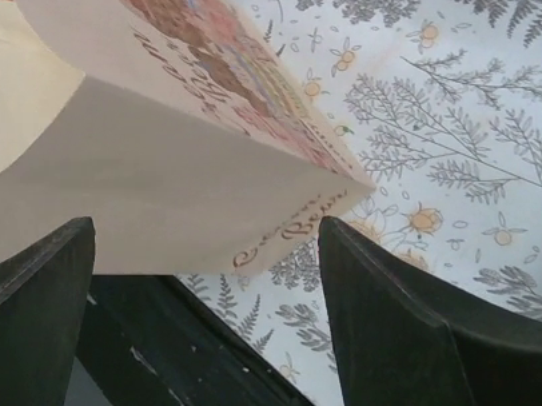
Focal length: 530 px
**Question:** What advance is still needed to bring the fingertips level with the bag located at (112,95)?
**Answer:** 52 mm

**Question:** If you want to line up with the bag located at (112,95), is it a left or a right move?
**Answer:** Left

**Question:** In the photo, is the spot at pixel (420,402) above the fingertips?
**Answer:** No

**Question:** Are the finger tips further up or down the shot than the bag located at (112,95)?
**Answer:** Down

